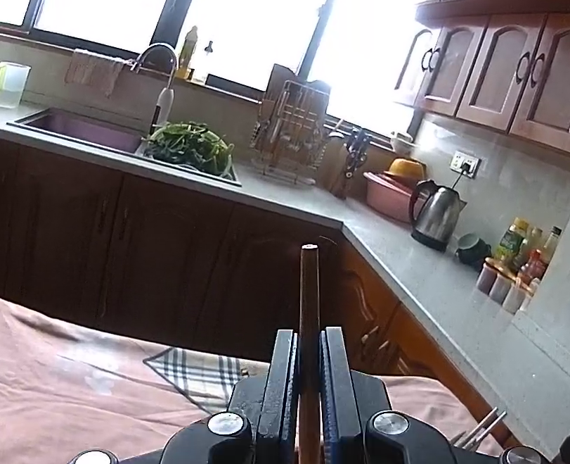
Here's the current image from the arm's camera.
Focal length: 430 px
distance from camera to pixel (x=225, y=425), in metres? About 0.077 metres.
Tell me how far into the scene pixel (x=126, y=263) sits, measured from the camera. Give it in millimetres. About 1332 millimetres.
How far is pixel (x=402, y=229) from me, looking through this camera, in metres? About 1.641 metres.
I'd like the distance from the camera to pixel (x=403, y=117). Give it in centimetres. About 210.9 centimetres.
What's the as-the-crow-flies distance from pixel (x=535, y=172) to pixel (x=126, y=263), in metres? About 1.423 metres.
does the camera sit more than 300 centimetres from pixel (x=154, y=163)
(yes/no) No.
